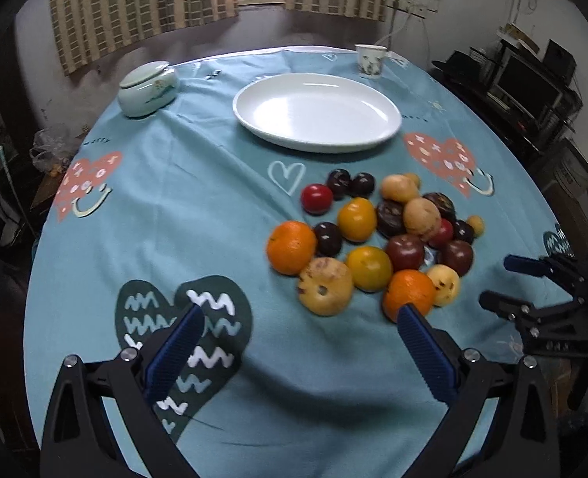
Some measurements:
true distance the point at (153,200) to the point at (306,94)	313 mm
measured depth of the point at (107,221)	227 mm
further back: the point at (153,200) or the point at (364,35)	the point at (364,35)
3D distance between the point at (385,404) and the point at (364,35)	1363 mm
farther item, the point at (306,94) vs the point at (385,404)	the point at (306,94)
